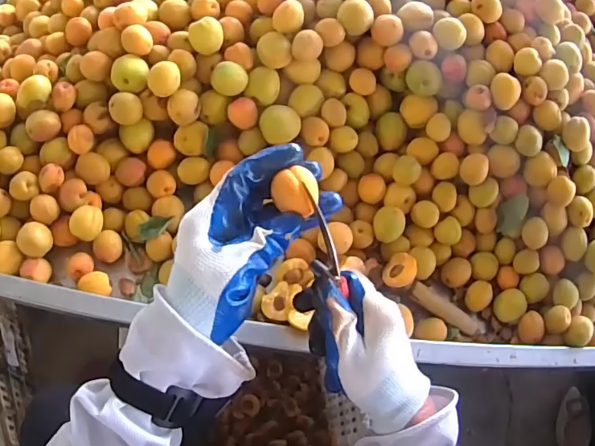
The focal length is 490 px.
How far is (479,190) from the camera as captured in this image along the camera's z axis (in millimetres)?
605

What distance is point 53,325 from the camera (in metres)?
0.838

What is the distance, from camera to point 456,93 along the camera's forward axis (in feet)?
2.027

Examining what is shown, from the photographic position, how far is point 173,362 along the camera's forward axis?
334 mm

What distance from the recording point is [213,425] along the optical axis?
78.0 centimetres

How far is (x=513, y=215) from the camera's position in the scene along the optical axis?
1.978 ft

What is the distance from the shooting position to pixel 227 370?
0.350m

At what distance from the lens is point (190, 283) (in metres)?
0.331

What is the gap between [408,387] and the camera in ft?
1.184
